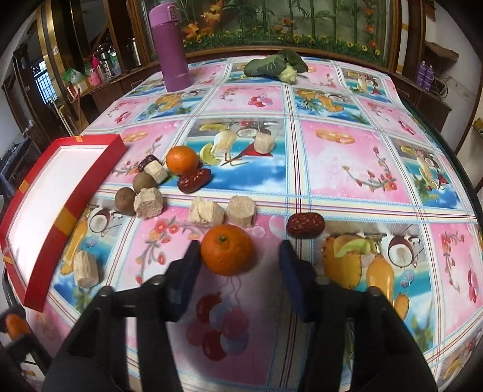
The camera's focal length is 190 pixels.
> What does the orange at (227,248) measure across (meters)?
0.031 meters
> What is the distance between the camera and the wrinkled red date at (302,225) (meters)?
0.119 meters
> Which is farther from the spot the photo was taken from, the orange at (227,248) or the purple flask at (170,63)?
The purple flask
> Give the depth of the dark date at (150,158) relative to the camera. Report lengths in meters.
0.181 meters
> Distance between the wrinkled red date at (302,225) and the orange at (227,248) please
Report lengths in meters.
0.053 meters
